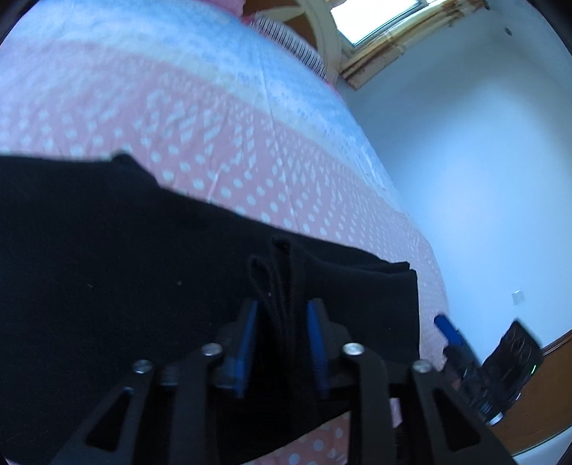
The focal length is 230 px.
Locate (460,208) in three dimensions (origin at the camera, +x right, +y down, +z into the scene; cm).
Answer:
(120.8, -18.9, 127.7)

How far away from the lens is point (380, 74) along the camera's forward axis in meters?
1.543

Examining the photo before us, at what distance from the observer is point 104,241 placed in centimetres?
8.3

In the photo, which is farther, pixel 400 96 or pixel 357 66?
pixel 400 96

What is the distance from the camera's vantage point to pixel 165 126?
0.156 metres

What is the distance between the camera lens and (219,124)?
20.9cm

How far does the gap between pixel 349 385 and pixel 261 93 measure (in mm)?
392

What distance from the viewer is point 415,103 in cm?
164.8

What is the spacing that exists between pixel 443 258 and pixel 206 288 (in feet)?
5.299

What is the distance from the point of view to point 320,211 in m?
0.260

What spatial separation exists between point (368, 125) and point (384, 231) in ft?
6.536

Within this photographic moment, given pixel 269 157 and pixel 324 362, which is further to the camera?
pixel 269 157

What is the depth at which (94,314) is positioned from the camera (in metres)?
0.068

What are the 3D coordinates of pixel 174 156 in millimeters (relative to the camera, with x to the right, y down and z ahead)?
(-82, -57, 151)

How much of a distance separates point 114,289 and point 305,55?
4.926 ft

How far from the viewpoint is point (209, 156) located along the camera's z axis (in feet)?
0.583

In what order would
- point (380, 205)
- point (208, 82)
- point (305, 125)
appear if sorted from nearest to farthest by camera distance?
point (208, 82) → point (305, 125) → point (380, 205)

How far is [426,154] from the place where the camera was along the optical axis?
60.34 inches

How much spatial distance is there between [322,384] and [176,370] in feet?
0.166

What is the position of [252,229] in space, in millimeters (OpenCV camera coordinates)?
(-23, -2, 158)

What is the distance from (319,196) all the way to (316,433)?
24.3 centimetres

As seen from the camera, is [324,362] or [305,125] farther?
[305,125]

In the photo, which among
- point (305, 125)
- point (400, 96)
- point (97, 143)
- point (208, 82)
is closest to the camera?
point (97, 143)
